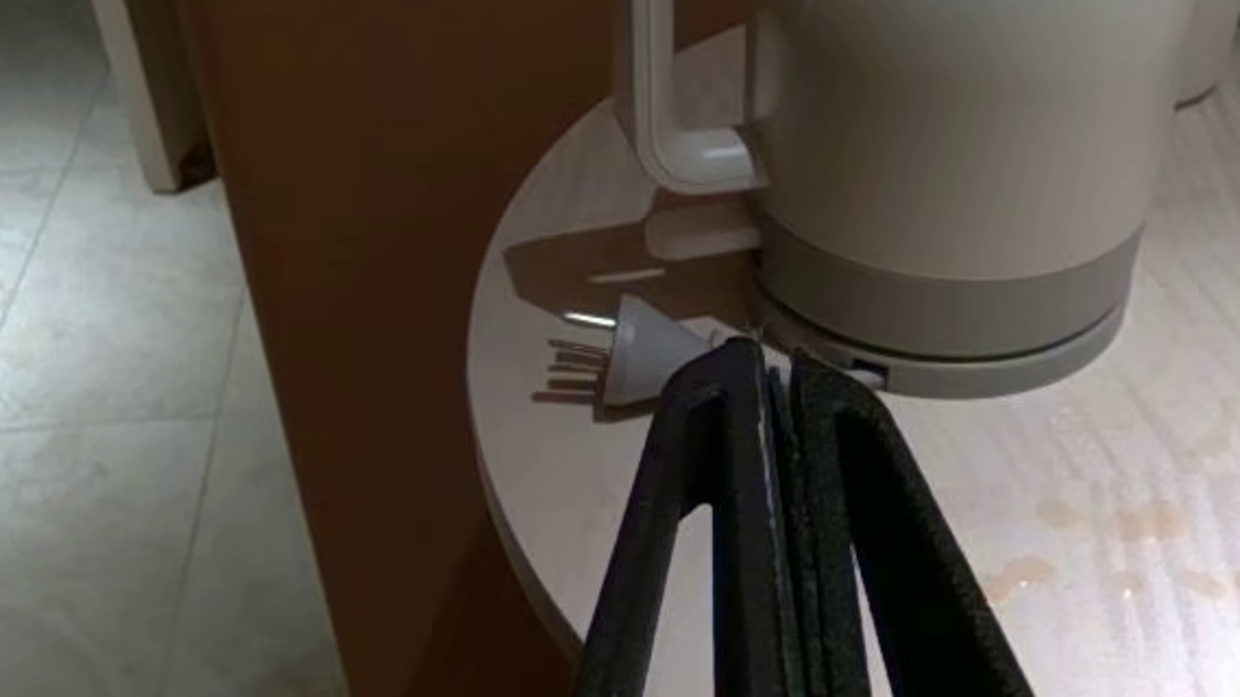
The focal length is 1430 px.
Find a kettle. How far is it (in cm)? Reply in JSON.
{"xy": [964, 33], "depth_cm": 41.1}
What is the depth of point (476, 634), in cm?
108.0
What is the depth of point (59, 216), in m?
1.982
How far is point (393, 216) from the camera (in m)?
0.830
